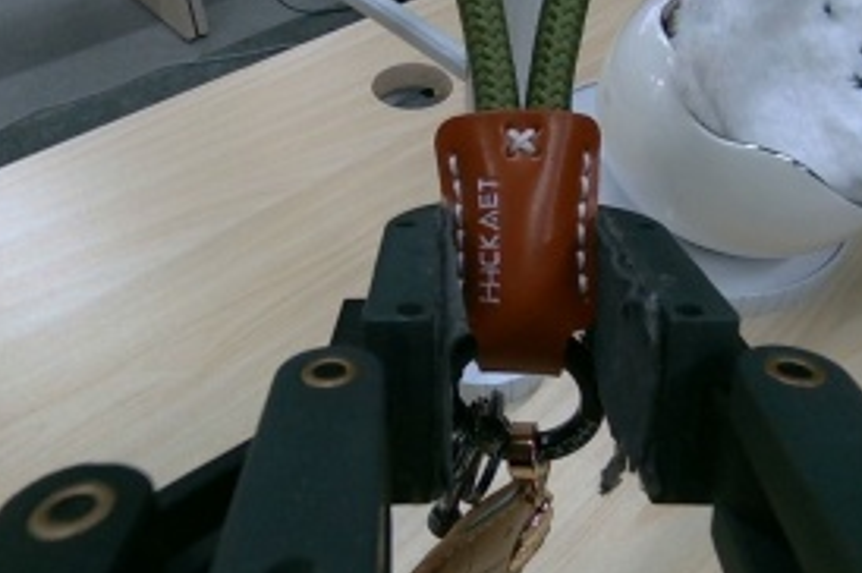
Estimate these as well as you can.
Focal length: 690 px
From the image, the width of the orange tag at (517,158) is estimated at 1.9 centimeters.
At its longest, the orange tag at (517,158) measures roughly 3.6 centimeters.
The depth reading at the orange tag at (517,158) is 9.3 centimeters.
